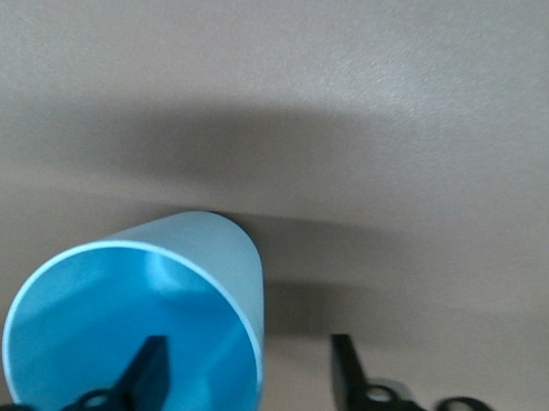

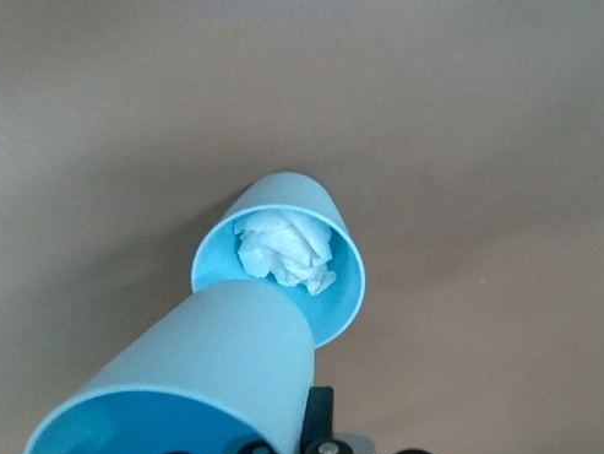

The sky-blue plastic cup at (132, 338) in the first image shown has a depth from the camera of 0.183 m.
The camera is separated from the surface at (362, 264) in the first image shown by 0.197 m.
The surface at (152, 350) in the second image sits 0.134 m from the camera.
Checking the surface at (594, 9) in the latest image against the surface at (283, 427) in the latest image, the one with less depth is the surface at (283, 427) in the latest image.
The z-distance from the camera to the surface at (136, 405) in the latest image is 0.171 m.
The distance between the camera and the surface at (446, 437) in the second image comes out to 0.347 m.
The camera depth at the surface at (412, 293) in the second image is 0.297 m.
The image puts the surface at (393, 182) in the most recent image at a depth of 0.268 m.
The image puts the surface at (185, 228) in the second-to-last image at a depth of 0.157 m.
